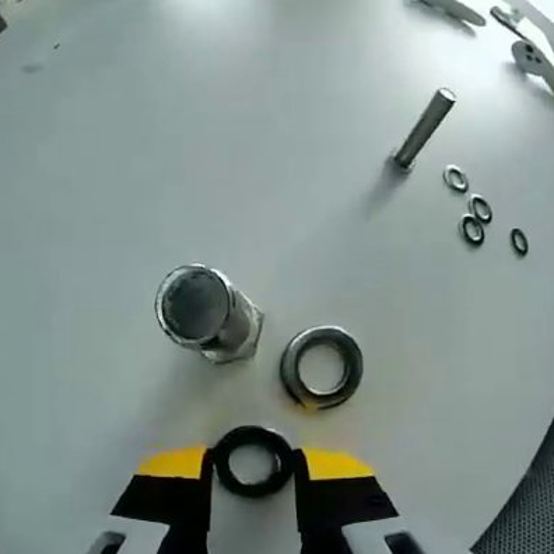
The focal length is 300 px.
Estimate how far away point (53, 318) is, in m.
0.132
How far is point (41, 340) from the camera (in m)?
0.131
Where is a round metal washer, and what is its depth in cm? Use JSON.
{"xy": [323, 335], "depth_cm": 12.5}
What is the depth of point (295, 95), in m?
0.142
